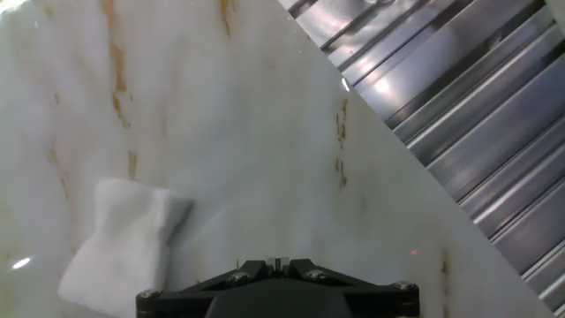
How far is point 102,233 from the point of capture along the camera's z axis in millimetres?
311

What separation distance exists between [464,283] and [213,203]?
20.6cm

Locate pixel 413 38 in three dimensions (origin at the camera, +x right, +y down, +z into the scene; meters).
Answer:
(0.103, -0.094, 0.322)

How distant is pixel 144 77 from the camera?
12.43 inches

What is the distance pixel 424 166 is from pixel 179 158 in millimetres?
194

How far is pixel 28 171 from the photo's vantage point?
12.29 inches

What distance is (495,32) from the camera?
32.3cm

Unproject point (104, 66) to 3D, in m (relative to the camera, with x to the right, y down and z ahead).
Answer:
(-0.142, -0.070, 0.316)

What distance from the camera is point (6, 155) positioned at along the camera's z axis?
312 millimetres

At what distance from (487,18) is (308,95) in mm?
158

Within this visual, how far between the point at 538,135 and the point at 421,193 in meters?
0.106

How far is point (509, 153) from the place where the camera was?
12.56 inches

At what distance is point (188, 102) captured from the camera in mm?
315

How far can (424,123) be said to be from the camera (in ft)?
1.048

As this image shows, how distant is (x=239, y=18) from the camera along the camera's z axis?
1.043 ft

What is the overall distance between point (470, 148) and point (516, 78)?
0.225 ft

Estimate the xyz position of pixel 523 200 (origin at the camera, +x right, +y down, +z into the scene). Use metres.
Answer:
(0.189, 0.036, 0.318)

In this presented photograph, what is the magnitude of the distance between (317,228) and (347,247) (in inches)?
1.10
